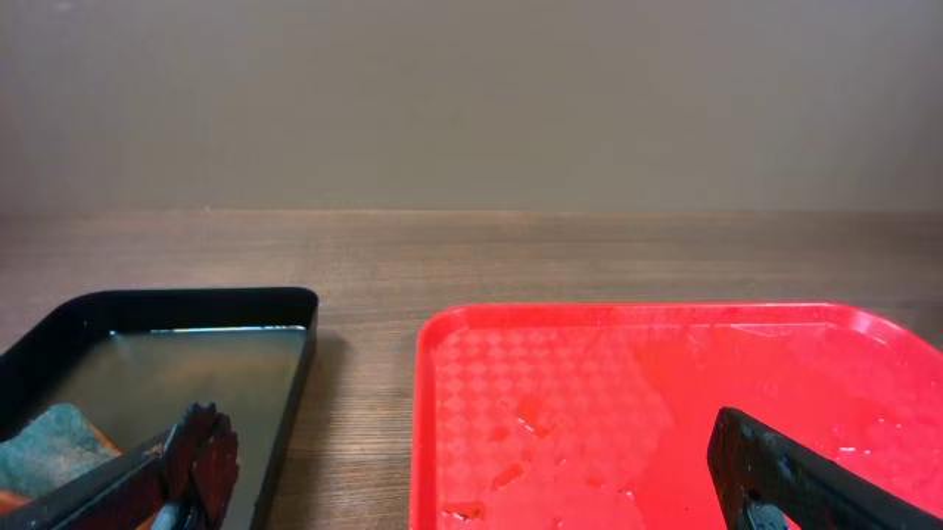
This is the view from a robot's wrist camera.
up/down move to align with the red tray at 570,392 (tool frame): 159 mm down
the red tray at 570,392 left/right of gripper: Right
